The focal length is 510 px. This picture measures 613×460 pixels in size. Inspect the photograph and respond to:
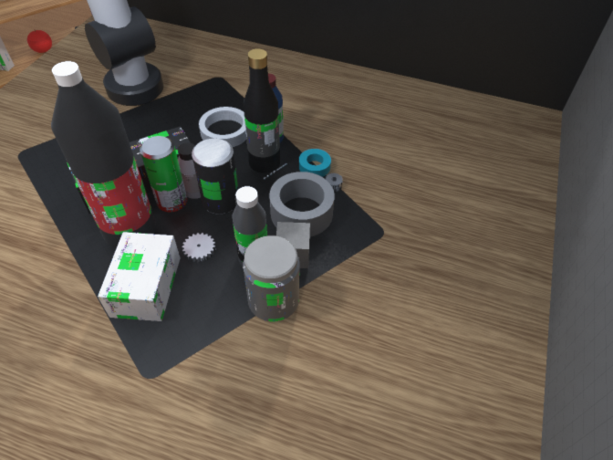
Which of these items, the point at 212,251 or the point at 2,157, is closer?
the point at 212,251

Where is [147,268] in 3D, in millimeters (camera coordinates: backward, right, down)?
(-747, -232, 57)

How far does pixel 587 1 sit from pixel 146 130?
871 millimetres

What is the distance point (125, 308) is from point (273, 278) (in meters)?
0.230

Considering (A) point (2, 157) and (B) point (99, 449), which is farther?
(A) point (2, 157)

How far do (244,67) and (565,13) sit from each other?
669 millimetres

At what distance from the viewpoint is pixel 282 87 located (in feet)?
3.710

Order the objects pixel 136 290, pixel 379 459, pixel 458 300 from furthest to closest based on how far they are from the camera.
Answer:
pixel 458 300 → pixel 136 290 → pixel 379 459

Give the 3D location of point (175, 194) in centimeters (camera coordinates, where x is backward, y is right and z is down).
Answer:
(-86.3, -22.1, -5.9)

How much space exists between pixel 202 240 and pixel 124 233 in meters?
0.123

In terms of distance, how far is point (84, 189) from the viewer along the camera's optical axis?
0.740 metres

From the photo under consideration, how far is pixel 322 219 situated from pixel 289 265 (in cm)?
18.1

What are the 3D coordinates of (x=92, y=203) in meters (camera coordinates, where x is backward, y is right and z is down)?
(-0.763, -0.318, -0.039)

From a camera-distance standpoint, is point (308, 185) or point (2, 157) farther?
point (2, 157)

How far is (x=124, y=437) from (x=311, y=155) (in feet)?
1.867

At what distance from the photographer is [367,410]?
2.235 feet

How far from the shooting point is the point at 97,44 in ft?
3.258

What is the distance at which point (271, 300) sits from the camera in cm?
71.0

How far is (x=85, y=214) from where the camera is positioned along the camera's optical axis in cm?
89.0

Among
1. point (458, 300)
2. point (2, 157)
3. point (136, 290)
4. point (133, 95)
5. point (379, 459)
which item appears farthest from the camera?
point (133, 95)

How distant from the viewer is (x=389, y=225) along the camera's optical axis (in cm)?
88.4

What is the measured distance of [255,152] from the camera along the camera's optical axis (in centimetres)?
92.4

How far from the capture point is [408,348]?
0.739 meters
